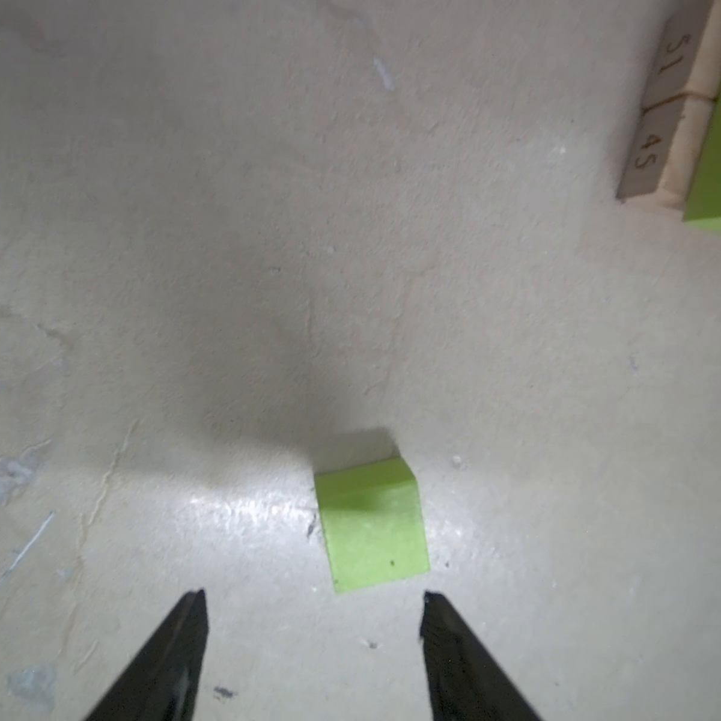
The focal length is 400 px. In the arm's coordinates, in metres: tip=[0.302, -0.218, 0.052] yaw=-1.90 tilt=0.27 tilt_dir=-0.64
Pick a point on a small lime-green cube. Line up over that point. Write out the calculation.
Small lime-green cube: pixel (372, 527)
Where the gripper would land: (301, 488)
Gap right in the picture ≈ 0.021 m
Gap up in the picture ≈ -0.005 m
Picture right, in the arm's axes = (cos(yaw), sin(yaw)) = (cos(-1.90), sin(-1.90)) = (-0.323, -0.946)
Picture up, in the arm's axes = (-sin(yaw), cos(yaw)) = (0.946, -0.323)
Move = gap right * picture right + gap up * picture up = 0.021 * (-0.323, -0.946) + (-0.005) * (0.946, -0.323) = (-0.012, -0.018) m
Goal = tip + move = (0.302, -0.218) + (-0.012, -0.018) = (0.290, -0.236) m
Length of the move = sqrt((-0.012)^2 + (-0.018)^2) = 0.022 m
Lined up to begin with (within 0.02 m)? 0.022 >= 0.02, so no
